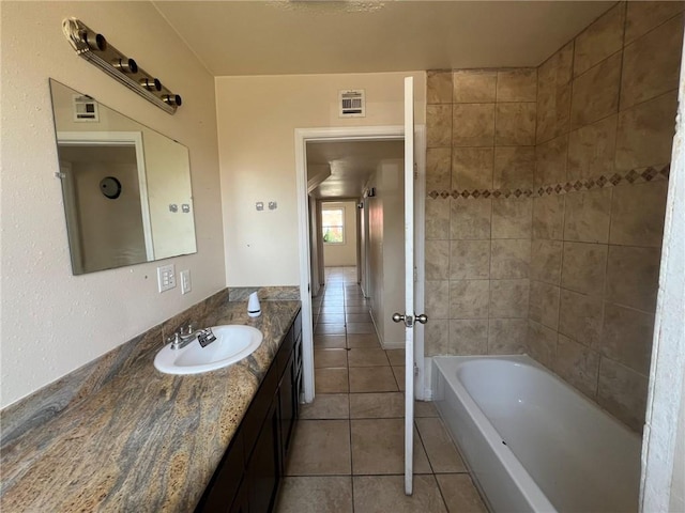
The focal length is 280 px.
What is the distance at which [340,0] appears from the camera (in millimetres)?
1316

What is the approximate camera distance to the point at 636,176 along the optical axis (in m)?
1.32

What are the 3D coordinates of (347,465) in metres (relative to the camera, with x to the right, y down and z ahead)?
(0.03, 1.24, 1.64)

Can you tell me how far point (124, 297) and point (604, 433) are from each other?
2424 mm

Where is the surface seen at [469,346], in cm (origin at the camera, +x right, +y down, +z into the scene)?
(98, 70, 216)

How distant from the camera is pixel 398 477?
61.6 inches

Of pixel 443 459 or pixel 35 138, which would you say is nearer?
pixel 35 138

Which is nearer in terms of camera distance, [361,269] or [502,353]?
[502,353]

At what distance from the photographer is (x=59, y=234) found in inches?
34.5

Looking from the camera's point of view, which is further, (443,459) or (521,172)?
(521,172)

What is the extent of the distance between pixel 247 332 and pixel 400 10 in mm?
1810

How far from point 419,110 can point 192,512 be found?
2.24 m

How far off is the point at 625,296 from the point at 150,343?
2278 millimetres

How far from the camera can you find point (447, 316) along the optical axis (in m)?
2.13

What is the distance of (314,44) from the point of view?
162cm

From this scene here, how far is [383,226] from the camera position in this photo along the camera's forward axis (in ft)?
10.4

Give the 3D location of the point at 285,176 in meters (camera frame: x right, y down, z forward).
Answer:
(-0.41, -0.58, 2.01)

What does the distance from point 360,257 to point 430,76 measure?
519cm

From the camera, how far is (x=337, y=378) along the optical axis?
2.57 meters

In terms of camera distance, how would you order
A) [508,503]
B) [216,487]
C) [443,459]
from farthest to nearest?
[443,459] → [508,503] → [216,487]

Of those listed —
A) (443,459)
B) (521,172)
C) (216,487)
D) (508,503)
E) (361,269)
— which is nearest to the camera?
(216,487)

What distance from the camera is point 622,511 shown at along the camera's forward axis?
128 centimetres

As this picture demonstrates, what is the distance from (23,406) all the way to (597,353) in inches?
95.9
